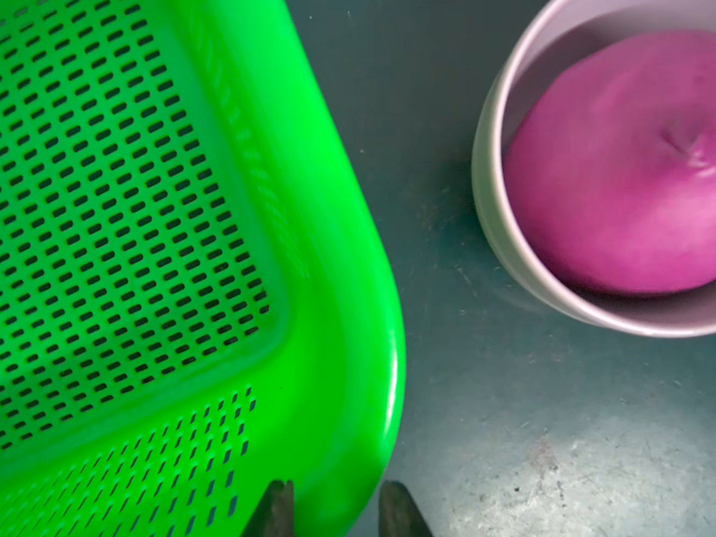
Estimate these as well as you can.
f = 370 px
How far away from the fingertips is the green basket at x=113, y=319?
Roughly 13.5 cm.
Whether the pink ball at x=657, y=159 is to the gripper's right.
Yes.
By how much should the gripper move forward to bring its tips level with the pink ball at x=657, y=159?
Roughly 4.6 cm.
